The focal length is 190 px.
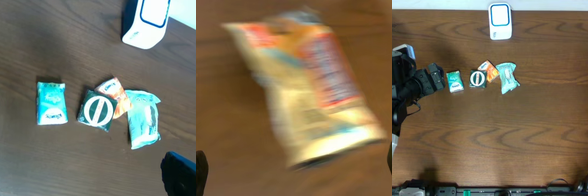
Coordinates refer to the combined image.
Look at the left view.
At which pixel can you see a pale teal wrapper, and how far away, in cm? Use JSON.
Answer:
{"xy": [143, 117], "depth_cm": 40.9}

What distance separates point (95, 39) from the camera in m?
0.44

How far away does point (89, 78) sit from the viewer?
409mm

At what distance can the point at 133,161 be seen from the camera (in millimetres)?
421

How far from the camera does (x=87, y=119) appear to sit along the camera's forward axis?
0.36 m

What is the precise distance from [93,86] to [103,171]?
0.17 metres

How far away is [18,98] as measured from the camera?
0.33 m

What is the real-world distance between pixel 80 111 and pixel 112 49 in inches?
7.16

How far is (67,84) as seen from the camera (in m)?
0.38

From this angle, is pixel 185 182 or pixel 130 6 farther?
pixel 130 6

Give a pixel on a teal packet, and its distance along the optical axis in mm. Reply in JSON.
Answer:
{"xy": [51, 102], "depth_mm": 323}

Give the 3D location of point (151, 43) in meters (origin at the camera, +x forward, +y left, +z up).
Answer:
(0.481, -0.128, 0.132)

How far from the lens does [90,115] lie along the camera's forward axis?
359 millimetres

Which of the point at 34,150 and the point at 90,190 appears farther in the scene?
the point at 90,190

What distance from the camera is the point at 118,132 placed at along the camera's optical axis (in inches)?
16.40

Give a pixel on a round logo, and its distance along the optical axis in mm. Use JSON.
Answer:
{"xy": [97, 109], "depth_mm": 362}

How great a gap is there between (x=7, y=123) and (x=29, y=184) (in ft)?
0.36

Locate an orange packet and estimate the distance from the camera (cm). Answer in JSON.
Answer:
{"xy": [111, 90], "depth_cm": 39.7}

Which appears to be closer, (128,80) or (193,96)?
(128,80)

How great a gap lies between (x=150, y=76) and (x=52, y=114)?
286mm

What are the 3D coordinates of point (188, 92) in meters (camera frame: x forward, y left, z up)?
(0.550, -0.239, 0.015)
